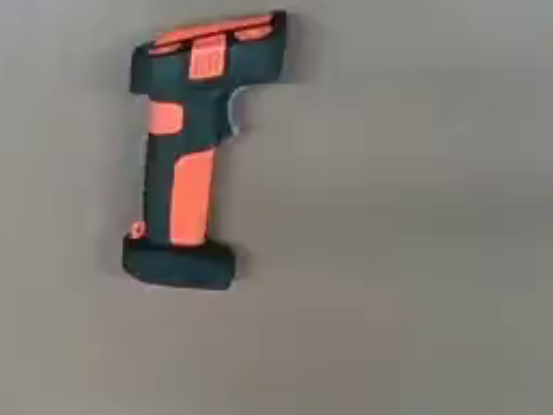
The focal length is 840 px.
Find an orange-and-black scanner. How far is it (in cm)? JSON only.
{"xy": [188, 72], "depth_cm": 54.9}
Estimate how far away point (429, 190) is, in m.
0.597
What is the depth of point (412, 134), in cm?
58.8
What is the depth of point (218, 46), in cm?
54.2
